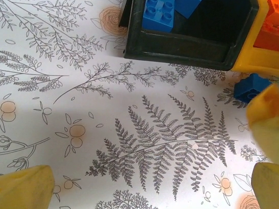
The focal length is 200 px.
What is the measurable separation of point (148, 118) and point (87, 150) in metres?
0.064

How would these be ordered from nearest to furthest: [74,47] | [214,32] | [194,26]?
[74,47] → [214,32] → [194,26]

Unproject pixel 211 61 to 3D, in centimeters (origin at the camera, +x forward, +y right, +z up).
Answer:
(20.3, 7.4, 4.4)

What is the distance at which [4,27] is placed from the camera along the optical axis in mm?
186

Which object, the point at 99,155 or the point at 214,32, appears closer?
the point at 99,155

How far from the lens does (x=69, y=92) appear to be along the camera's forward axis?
0.607 ft

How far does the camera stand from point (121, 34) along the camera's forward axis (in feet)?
0.724

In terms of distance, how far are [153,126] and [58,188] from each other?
3.79 inches

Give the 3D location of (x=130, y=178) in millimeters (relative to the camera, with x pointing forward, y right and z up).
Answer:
(177, -8, -65)

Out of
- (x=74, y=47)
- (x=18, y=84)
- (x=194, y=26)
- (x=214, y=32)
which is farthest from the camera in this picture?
(x=194, y=26)

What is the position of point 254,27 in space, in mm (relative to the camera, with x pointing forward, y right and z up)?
(189, 113, 76)

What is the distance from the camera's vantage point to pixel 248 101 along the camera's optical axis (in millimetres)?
240

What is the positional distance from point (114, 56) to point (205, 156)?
0.140 metres

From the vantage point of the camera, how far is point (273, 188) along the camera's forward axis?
7.8 centimetres

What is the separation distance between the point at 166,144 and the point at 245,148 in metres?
0.098

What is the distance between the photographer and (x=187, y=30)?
0.817ft

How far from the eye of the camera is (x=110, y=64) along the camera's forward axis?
0.205 meters

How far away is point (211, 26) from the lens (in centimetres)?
23.6

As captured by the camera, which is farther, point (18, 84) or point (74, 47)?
point (74, 47)

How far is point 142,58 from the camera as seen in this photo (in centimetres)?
18.6

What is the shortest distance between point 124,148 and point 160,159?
0.037 meters

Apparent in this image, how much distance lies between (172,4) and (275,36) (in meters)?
0.125
